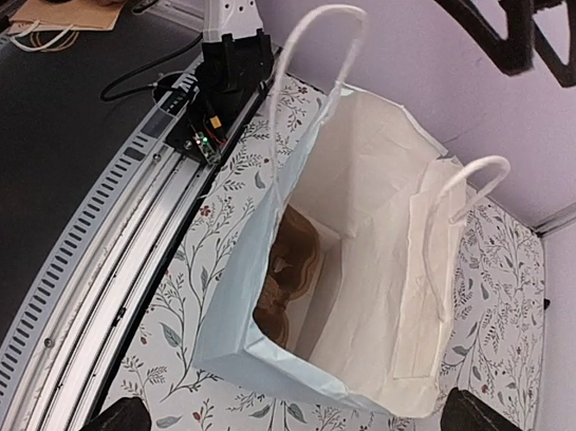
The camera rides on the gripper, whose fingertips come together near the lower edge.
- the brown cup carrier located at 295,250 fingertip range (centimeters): 36
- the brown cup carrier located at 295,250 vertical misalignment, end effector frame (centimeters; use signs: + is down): 12
